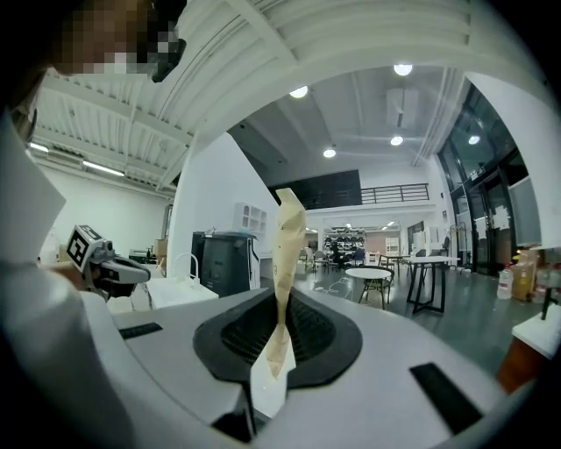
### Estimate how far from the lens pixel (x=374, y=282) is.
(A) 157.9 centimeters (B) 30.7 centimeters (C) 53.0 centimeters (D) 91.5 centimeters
(A) 157.9 centimeters

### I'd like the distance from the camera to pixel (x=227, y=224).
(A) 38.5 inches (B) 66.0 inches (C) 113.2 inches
(C) 113.2 inches

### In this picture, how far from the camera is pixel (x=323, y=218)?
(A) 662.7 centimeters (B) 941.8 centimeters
(A) 662.7 centimeters

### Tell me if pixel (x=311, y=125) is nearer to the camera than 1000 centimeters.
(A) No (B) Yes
(B) Yes

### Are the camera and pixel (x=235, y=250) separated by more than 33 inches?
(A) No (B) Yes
(B) Yes

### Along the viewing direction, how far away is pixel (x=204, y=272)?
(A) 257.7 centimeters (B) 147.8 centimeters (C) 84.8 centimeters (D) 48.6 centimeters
(B) 147.8 centimeters

